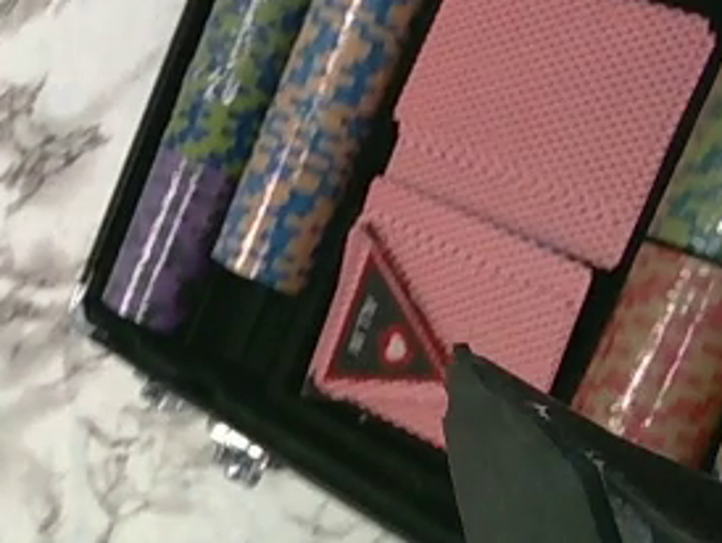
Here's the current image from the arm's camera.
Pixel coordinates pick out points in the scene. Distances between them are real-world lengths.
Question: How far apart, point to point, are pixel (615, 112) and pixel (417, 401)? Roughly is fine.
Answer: About 12 cm

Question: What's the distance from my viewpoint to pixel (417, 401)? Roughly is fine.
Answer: About 37 cm

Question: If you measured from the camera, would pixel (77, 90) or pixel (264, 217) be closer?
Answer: Pixel (264, 217)

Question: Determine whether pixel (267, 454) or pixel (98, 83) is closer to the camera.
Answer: Pixel (267, 454)

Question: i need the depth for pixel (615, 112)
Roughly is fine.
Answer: About 34 cm

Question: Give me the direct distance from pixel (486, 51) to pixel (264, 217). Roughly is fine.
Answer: About 10 cm

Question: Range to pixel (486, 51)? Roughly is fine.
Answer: About 36 cm

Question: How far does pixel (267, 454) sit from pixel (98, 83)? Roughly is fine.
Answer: About 21 cm

